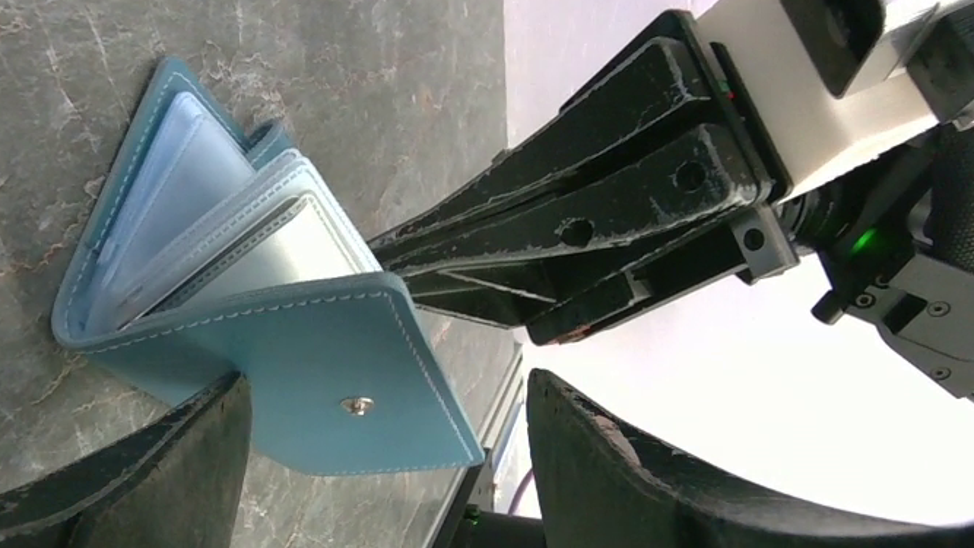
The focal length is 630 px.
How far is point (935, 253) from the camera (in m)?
0.221
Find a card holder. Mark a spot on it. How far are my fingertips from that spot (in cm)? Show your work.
Where the fingertips would meet: pixel (385, 386), depth: about 14.9 cm
Card holder: pixel (262, 297), depth: about 12.2 cm
Ahead = object depth - fingertip depth = 12.2 - 14.9 = -2.7 cm
Right of the fingertips: about -2.4 cm
Down from the fingertips: about -2.1 cm
Total distance = sqrt(ahead^2 + right^2 + down^2) = sqrt((-2.7)^2 + (-2.4)^2 + (-2.1)^2) = 4.2 cm
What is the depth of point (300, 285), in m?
0.121
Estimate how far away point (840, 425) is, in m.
0.627
